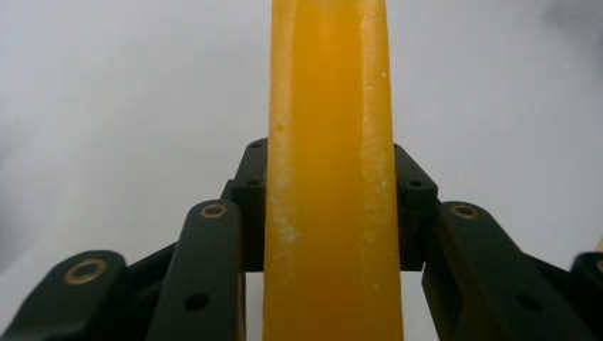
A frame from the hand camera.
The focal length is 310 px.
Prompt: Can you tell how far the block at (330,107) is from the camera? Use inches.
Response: It's roughly 3.1 in from the lens.

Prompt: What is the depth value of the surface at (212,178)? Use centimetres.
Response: Around 19.1 cm.

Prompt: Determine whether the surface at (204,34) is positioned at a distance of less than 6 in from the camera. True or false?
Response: False

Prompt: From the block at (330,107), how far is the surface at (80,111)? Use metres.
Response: The distance is about 0.185 m.

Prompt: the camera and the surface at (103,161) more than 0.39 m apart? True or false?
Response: False

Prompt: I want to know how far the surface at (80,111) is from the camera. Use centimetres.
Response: That's 19.1 cm.

